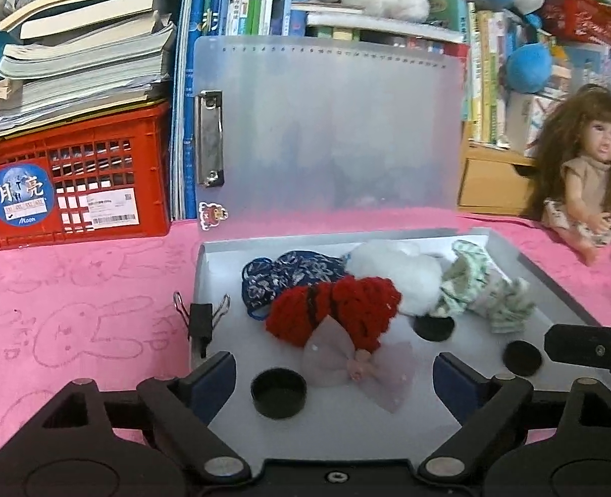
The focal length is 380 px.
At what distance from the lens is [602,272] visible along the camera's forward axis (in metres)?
0.368

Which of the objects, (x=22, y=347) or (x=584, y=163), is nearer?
(x=22, y=347)

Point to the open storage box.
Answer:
(530, 276)

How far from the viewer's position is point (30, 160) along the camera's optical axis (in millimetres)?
334

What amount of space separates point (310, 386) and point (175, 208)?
289 mm

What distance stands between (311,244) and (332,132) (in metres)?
0.149

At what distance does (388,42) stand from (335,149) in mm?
158

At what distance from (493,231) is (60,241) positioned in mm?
495

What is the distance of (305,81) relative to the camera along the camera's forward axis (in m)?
0.379

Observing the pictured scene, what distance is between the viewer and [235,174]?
390 mm

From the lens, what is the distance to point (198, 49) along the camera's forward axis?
1.101ft

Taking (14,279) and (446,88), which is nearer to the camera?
(14,279)

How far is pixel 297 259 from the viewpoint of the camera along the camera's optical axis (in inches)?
11.90

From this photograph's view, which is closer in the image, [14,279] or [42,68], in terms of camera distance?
[42,68]

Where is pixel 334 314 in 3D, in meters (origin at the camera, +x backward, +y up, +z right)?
(-0.237, -0.042, 0.018)

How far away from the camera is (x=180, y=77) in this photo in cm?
35.6

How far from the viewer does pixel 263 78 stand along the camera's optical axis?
0.367 meters

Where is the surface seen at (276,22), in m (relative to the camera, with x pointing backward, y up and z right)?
(-0.369, 0.254, -0.037)
